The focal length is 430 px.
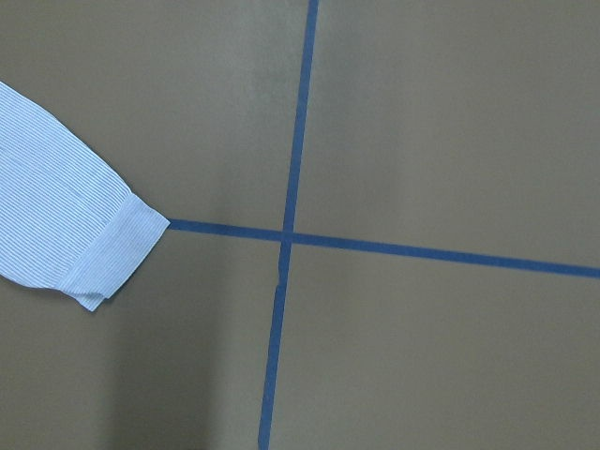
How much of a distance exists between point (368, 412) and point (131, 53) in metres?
0.402

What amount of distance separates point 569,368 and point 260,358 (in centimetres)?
28.9

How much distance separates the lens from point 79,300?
1.235ft

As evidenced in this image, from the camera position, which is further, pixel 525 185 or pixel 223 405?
pixel 525 185

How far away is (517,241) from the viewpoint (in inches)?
16.50

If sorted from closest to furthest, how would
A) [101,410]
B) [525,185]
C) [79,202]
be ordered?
[101,410]
[79,202]
[525,185]

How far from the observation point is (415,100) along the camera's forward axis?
17.02 inches

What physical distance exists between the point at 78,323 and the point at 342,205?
0.850 ft

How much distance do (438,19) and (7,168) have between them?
0.444 m

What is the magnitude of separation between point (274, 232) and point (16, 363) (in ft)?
0.815

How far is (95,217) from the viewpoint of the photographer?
1.291 feet

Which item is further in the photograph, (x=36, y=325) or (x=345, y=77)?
(x=345, y=77)

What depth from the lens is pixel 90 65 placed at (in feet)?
1.359

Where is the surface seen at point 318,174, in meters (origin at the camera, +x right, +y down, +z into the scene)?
(0.016, -0.047, 0.414)

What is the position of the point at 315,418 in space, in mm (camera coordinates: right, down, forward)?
(13, 172, 382)

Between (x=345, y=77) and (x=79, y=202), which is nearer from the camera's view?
(x=79, y=202)

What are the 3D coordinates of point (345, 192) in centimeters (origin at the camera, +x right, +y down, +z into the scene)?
(4.2, -3.0, 41.4)

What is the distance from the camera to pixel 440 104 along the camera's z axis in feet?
1.422

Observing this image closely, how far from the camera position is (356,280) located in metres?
0.402

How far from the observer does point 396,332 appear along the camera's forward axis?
39.8 centimetres

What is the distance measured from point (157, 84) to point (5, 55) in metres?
0.146

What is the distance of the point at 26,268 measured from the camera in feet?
1.249

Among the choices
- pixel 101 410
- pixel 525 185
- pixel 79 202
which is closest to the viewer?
pixel 101 410
